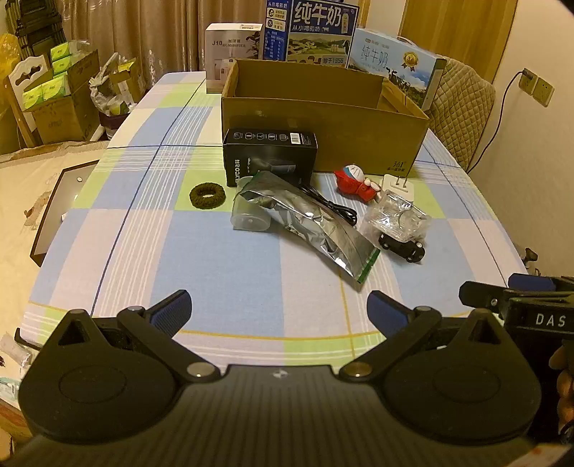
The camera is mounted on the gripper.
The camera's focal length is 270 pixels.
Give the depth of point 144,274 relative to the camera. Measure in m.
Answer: 0.286 metres
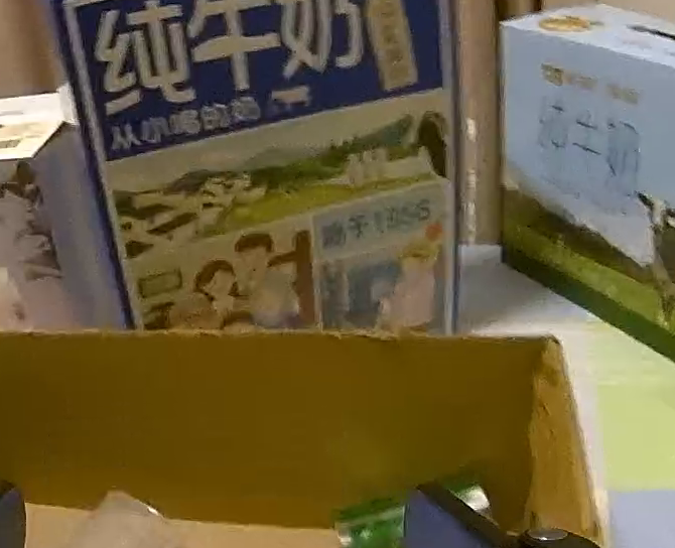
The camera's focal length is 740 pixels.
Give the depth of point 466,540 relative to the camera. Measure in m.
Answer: 0.104 metres
